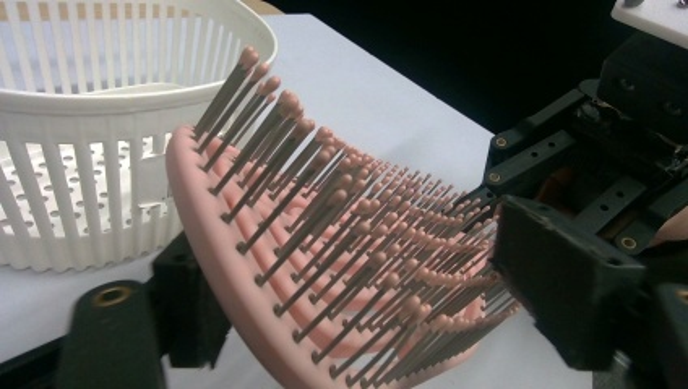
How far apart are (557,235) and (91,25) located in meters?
0.24

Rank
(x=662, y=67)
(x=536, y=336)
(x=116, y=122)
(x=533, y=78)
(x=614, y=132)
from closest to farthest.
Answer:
(x=116, y=122) < (x=662, y=67) < (x=614, y=132) < (x=536, y=336) < (x=533, y=78)

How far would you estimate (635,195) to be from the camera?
0.491 feet

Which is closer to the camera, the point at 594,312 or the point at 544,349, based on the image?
the point at 594,312

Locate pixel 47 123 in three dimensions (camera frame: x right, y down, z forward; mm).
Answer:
(-90, -22, 106)

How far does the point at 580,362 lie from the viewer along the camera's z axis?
0.07 meters

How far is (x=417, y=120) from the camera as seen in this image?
0.43 m

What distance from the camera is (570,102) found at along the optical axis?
18.1 cm

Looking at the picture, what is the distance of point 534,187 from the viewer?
0.19 m

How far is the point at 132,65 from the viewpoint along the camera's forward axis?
22.0 centimetres

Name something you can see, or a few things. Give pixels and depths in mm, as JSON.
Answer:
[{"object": "basket", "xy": [98, 122], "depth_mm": 113}]

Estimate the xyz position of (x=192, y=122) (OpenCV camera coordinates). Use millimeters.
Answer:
(-60, -29, 139)

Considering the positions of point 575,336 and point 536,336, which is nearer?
point 575,336

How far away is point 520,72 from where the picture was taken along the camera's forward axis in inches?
38.08

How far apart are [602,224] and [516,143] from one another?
2.13 inches

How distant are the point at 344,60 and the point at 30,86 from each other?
1.168ft

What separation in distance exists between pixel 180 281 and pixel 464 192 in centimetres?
32.2

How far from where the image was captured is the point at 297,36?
0.47 meters
